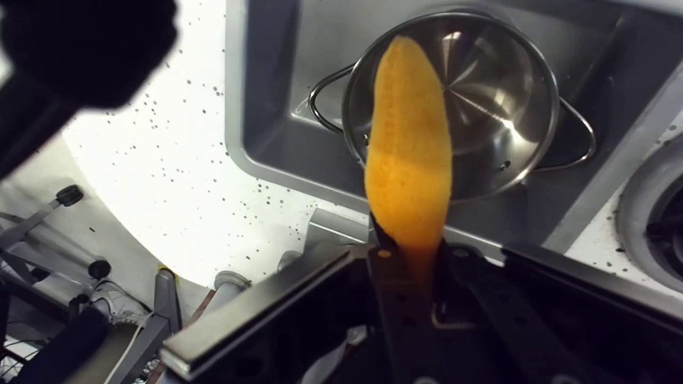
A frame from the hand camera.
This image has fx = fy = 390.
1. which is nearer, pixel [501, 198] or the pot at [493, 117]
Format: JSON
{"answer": "pot at [493, 117]"}
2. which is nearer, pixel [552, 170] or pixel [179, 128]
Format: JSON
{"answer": "pixel [552, 170]"}
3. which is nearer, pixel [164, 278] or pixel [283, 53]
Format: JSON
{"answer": "pixel [283, 53]"}
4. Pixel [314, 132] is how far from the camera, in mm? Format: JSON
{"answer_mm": 317}
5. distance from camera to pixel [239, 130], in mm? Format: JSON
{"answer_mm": 286}
